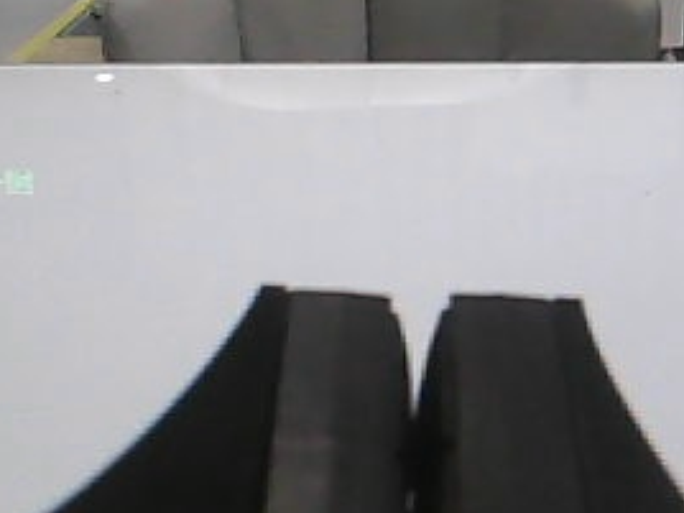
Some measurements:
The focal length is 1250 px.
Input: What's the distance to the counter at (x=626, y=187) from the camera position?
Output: ~69.1 cm
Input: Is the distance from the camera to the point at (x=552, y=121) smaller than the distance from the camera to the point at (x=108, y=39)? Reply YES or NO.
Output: YES
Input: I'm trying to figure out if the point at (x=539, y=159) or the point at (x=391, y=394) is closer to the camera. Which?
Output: the point at (x=391, y=394)
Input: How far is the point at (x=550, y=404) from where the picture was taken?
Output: ~9.8 cm
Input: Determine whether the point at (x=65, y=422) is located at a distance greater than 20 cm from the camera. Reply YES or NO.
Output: YES
